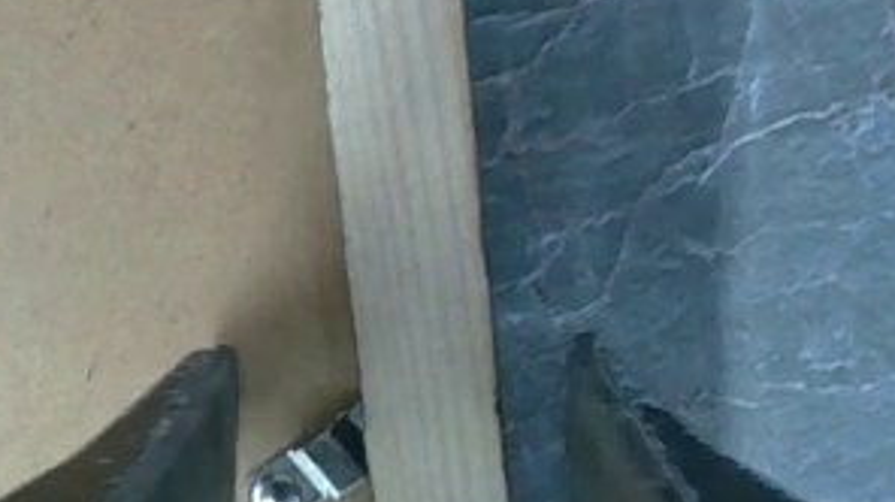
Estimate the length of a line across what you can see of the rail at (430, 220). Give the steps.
Physical size ≈ 1.5 cm
Edge pixels: (344, 229), (479, 216)
Size in the image = √((479 − 344)² + (229 − 216)²) = 136 px
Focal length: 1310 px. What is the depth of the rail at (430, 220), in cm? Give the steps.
Depth = focal length × physical size / size in the image = 1310 × 1.5 / 136 = 14.4 cm
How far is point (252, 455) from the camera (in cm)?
16.2
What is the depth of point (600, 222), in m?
0.16
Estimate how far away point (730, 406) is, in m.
0.16
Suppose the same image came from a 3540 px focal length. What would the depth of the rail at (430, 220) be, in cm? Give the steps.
Depth = focal length × physical size / size in the image = 3540 × 1.5 / 136 = 39.0 cm
